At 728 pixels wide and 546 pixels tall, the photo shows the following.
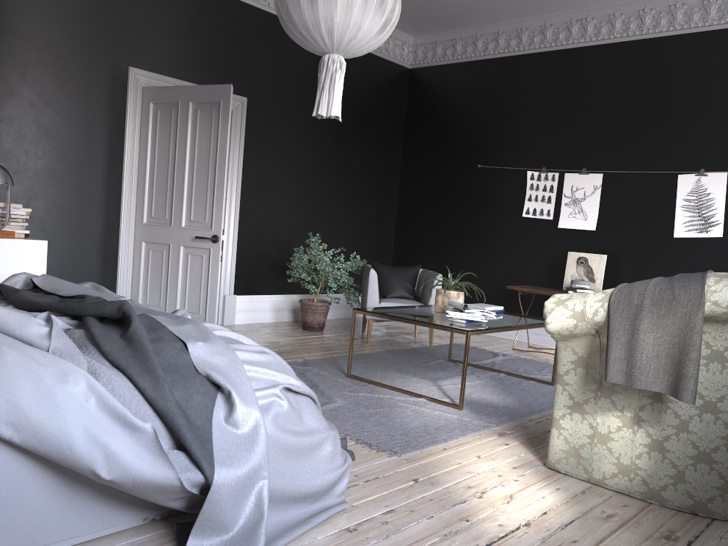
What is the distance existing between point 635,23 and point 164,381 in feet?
22.4

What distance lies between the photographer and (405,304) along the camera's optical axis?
6.93 metres

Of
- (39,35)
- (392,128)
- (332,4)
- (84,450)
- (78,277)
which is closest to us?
(84,450)

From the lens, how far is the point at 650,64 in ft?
23.2

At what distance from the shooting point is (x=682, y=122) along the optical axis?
6.86 m

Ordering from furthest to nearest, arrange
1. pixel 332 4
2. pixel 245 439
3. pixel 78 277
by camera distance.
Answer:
pixel 78 277 > pixel 332 4 > pixel 245 439

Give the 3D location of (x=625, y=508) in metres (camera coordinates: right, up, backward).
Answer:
(1.22, -1.10, -3.00)

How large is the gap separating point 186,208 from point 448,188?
391 centimetres

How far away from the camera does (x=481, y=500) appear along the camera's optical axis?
295 cm

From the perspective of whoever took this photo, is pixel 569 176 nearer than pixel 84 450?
No

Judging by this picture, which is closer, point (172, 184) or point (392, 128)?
point (172, 184)

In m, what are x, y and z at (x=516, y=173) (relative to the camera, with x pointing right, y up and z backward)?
(1.90, 1.24, -8.14)

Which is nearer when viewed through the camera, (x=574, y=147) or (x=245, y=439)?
(x=245, y=439)

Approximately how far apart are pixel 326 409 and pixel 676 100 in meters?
5.20

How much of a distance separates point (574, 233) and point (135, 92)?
16.4 feet

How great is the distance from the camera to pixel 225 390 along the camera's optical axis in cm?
244

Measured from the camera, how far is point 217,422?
7.83 ft

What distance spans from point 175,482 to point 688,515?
232cm

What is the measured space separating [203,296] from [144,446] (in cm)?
401

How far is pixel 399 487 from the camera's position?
9.90 feet

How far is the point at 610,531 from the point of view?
273 centimetres

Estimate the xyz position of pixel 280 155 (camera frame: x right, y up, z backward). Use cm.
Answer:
(-98, 138, -770)

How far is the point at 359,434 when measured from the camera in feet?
12.3
